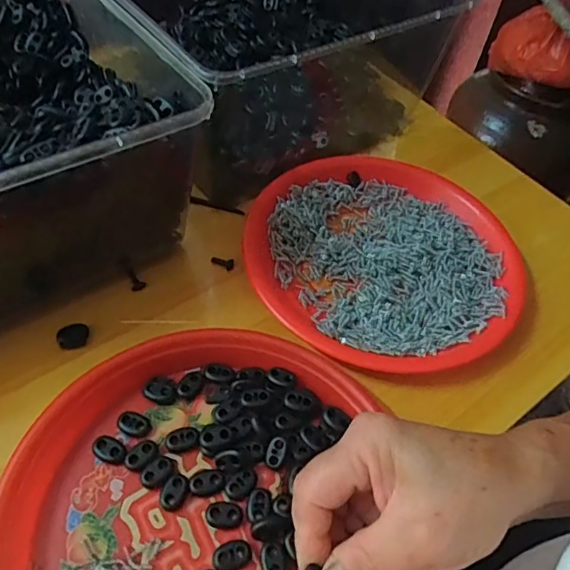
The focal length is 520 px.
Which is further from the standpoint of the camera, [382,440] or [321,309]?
[321,309]

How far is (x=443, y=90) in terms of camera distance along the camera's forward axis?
4.080 feet

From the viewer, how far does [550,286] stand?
466mm

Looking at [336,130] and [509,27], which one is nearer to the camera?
[336,130]

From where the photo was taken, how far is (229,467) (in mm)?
323

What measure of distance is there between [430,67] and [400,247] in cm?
87.9

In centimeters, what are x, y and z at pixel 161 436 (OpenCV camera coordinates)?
(-8.0, 9.9, 33.8)

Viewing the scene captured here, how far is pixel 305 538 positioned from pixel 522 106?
3.291 feet

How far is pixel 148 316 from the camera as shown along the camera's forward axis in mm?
397

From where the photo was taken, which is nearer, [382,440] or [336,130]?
[382,440]

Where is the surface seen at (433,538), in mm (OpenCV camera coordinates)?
(59, 100, 205)

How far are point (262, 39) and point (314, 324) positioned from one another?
315 mm

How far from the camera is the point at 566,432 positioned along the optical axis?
25.5 centimetres

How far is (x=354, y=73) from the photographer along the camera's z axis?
0.56 meters

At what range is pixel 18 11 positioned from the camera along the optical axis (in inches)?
17.78

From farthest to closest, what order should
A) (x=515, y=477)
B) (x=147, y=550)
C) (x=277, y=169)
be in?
(x=277, y=169) → (x=147, y=550) → (x=515, y=477)

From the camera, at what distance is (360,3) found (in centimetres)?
67.8

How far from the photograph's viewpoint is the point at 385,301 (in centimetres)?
41.2

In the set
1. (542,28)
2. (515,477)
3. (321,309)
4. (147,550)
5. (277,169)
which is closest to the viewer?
(515,477)

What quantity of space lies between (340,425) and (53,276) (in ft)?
0.79

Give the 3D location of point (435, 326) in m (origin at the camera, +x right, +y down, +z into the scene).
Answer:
(0.116, 0.032, 0.401)

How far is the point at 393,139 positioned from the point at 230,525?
0.43m

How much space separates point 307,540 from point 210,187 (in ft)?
1.08
